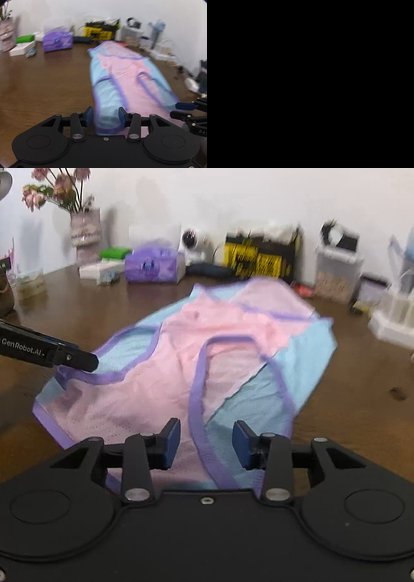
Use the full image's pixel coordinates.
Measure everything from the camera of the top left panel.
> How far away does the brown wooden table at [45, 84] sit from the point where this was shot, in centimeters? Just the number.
19.1
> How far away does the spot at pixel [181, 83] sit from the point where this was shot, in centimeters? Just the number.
30.4
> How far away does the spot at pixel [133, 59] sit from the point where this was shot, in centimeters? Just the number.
36.8
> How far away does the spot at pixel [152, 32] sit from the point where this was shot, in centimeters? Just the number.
57.1
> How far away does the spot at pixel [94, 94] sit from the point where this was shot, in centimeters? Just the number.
19.3
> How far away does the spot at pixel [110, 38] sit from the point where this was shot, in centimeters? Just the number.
51.4
